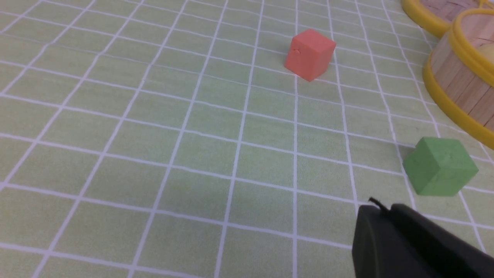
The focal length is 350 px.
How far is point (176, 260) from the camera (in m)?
0.210
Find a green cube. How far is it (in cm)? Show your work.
Location: (439, 166)
Opposite edges: (414, 190), (461, 143)
Size in the image = sqrt((461 - 414)^2 + (190 - 143)^2) = 66 px
Real size: about 5.4 cm
Distance = focal length * real size / size in the image = 350 * 5.4 / 66 = 28.6 cm
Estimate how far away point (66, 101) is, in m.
0.285
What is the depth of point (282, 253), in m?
0.226
